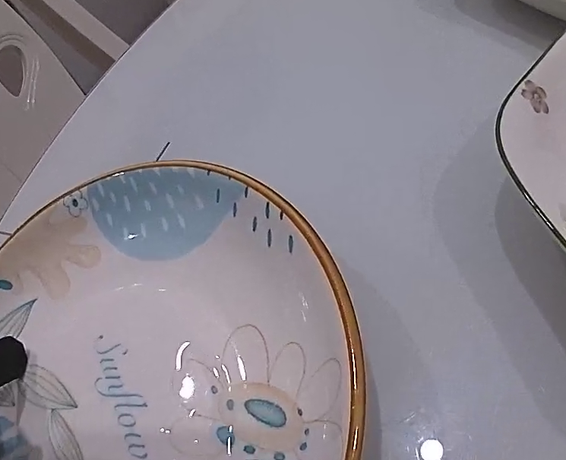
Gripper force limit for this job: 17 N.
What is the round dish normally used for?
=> Serving or holding food.
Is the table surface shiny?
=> Yes, the table surface is shiny.
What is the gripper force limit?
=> The gripper force limit is 17 N.
For my depth test, please say which of the round Sunflower plate at (143, 398) and the pale tabletop at (371, 125) is the farther object.
=> the pale tabletop
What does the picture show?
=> A round, brown-rimmed dish decorated with flowers and leaves sits on a glossy pale table, with part of a dark-rimmed dish at the right.
